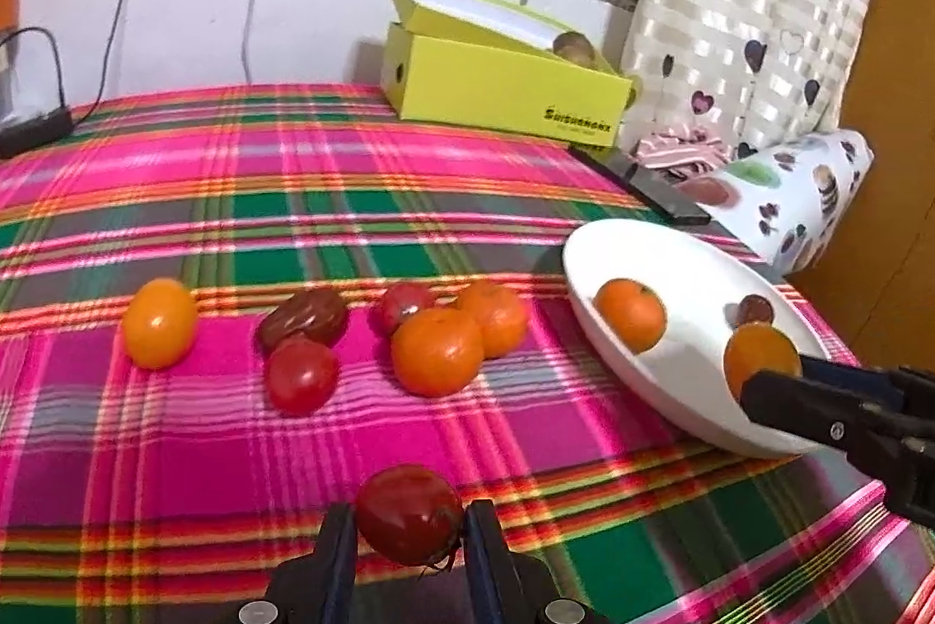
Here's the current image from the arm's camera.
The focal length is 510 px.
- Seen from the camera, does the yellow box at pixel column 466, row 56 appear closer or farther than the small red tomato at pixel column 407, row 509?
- farther
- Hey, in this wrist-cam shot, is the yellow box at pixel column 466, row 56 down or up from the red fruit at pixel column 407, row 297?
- up
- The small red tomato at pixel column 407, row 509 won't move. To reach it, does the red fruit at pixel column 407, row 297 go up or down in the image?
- down
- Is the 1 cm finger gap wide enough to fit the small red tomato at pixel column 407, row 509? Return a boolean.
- false
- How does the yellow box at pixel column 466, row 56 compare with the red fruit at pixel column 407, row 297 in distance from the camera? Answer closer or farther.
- farther
